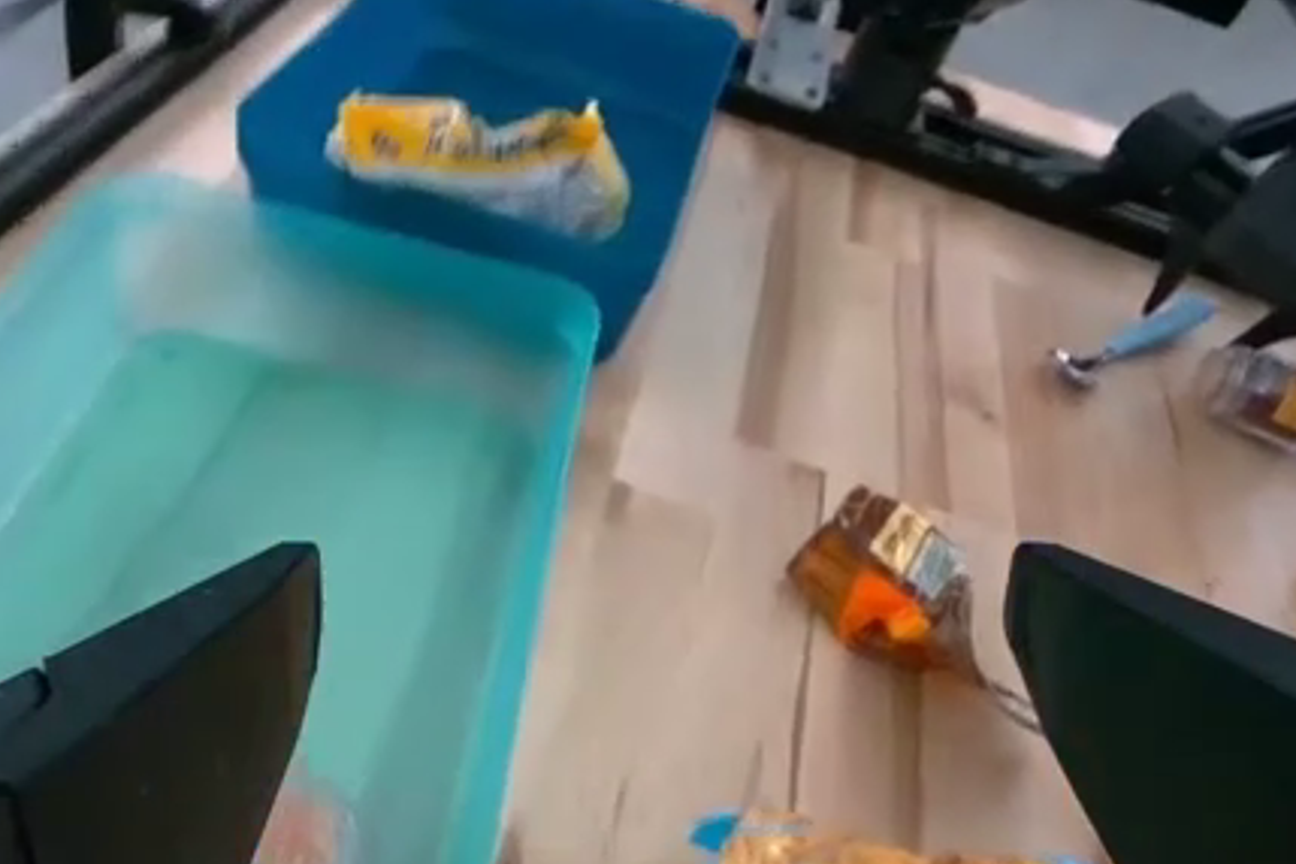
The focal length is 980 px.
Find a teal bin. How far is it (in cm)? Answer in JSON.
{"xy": [228, 385], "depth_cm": 38.1}
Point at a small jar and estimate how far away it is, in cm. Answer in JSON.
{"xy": [1276, 400], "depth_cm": 49.3}
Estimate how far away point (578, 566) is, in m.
0.361
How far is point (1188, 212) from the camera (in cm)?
52.5
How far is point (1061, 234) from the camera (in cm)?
61.4
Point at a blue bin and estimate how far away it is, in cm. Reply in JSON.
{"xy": [484, 25], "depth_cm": 59.3}
